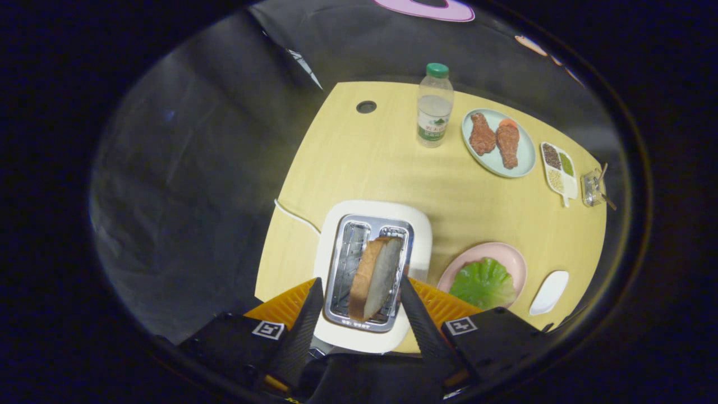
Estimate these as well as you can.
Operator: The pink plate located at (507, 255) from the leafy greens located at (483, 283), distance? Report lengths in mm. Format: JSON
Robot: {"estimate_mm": 79}
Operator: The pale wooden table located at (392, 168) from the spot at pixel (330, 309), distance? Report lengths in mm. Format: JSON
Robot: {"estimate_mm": 323}
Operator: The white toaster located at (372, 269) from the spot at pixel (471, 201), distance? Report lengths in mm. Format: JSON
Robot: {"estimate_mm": 295}
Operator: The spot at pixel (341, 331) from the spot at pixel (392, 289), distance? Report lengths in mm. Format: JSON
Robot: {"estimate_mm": 91}
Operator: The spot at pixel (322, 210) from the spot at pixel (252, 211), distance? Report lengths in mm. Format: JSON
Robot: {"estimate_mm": 346}
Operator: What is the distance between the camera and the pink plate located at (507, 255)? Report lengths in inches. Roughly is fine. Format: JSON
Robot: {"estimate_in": 11}
